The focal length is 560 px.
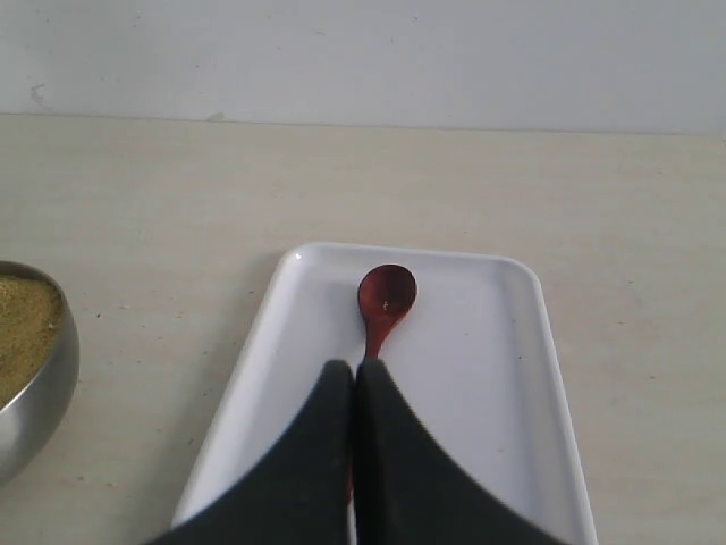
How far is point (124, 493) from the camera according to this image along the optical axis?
0.287m

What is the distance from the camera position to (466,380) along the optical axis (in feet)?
1.137

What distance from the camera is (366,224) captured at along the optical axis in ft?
1.594

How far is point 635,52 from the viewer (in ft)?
1.935

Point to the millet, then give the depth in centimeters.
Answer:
(23, 329), 29.7 centimeters

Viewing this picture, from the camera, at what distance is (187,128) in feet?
2.126

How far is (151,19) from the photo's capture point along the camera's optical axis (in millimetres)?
604

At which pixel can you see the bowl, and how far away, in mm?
(45, 392), 261 mm

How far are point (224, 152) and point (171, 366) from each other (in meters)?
0.303

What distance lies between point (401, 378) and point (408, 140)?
1.135 feet

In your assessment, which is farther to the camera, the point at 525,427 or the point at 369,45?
the point at 369,45

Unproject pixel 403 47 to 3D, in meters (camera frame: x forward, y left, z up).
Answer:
(0.605, -0.046, 0.217)

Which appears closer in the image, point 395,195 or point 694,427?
point 694,427

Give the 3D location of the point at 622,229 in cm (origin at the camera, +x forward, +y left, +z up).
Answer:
(48.2, -22.4, 1.6)

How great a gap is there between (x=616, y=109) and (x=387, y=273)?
0.395 m

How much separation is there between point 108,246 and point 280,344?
0.188m

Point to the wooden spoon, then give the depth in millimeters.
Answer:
[386,298], 389 millimeters

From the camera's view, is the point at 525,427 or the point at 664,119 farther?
the point at 664,119

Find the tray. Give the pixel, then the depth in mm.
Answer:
(499, 376), 349 mm

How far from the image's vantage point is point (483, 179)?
55.2cm

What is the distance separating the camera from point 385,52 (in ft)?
2.000
